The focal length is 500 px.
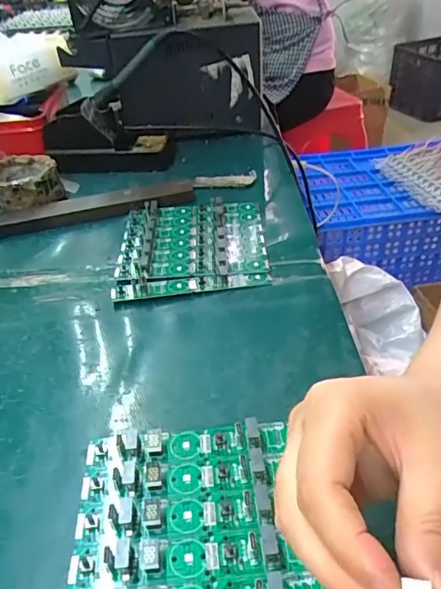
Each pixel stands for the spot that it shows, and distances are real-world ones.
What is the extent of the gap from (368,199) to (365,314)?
309mm

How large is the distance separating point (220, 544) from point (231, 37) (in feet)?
1.918

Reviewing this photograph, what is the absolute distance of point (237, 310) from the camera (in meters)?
0.412

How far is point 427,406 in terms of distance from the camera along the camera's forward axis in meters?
0.203

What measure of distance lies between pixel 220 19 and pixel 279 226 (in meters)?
0.340

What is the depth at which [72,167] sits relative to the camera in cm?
63.5

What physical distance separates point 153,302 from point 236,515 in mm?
210

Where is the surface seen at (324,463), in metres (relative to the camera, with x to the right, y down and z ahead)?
(0.036, 0.059, 0.176)

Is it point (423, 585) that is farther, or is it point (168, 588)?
point (168, 588)

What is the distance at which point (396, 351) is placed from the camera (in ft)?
3.445

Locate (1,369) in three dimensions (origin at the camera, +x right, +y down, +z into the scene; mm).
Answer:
(-164, 56, 372)

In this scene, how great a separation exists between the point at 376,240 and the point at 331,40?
0.706 m

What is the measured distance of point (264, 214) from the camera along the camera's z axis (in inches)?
20.83

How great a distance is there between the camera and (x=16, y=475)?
30.2 cm

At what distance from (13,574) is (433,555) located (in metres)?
0.209

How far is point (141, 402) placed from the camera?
343 mm

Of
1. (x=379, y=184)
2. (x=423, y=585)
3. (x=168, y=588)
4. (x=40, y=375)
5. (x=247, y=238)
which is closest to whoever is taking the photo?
(x=423, y=585)

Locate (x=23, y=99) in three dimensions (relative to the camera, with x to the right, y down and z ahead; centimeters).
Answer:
(-25.8, -25.5, 65.9)

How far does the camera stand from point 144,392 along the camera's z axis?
350 mm

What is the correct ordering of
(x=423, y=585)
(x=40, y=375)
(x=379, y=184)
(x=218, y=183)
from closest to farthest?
(x=423, y=585), (x=40, y=375), (x=218, y=183), (x=379, y=184)

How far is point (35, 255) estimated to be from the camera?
0.490m

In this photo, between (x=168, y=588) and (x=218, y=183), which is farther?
(x=218, y=183)

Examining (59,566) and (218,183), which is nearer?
(59,566)
